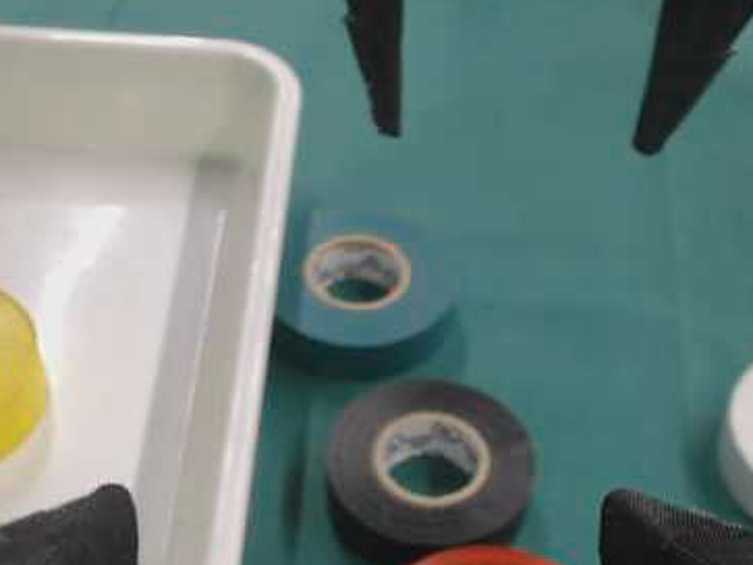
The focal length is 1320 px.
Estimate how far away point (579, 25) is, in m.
0.592
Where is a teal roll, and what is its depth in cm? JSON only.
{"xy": [370, 310], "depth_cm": 45.5}
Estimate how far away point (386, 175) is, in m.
0.525
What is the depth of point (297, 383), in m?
0.457
